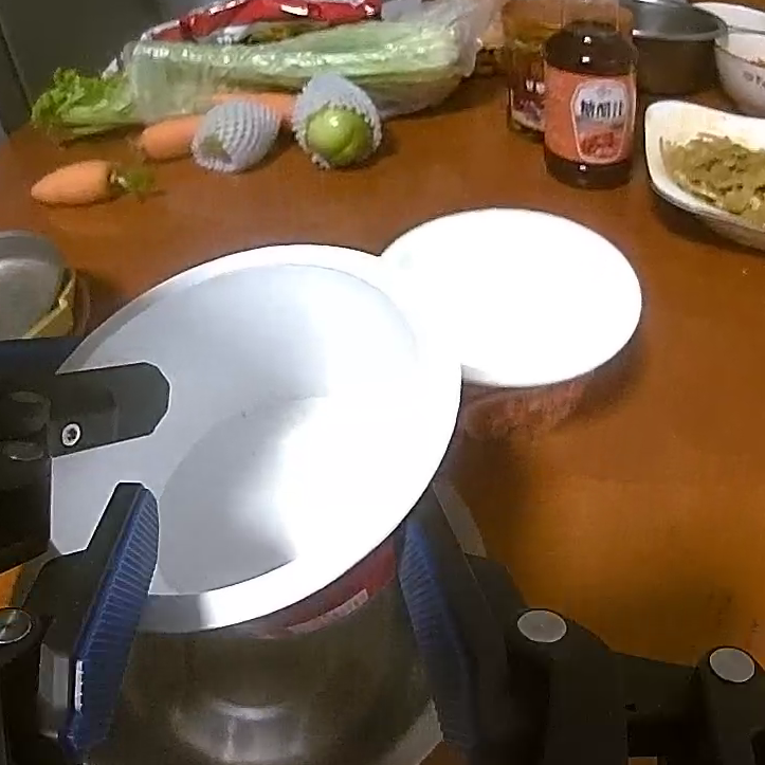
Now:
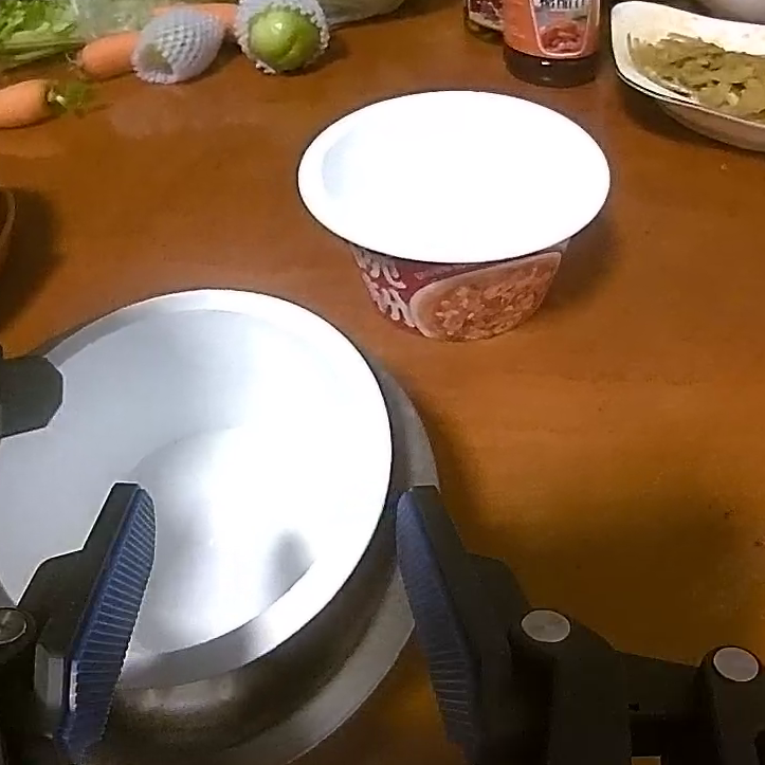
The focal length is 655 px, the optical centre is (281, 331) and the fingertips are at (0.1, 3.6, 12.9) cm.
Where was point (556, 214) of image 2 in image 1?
[593, 337]
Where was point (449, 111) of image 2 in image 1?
[497, 232]
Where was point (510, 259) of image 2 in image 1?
[552, 384]
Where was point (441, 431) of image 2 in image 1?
[486, 523]
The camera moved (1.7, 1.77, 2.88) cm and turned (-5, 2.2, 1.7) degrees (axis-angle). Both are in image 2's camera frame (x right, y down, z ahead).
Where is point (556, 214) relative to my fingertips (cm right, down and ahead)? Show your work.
Match in image 1: (593, 337)
Lens distortion: too large to triangulate
Estimated depth ≈ 20.6 cm
Right of the camera ≈ 9.3 cm
Down from the camera ≈ -4.0 cm
Offset = (right, down, depth) - fingertips = (9.3, -4.0, 20.6) - (0.1, 3.6, 12.9) = (9.2, -7.6, 7.7) cm
If I closed now, would that point be between the fingertips? no
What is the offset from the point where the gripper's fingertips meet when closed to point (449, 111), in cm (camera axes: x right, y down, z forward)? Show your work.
Match in image 1: (497, 232)
Lens distortion: too large to triangulate
Estimated depth ≈ 24.9 cm
Right of the camera ≈ 6.8 cm
Down from the camera ≈ -8.9 cm
Offset = (right, down, depth) - fingertips = (6.8, -8.9, 24.9) - (0.1, 3.6, 12.9) = (6.7, -12.5, 12.0) cm
If I closed now, would that point be between the fingertips? no
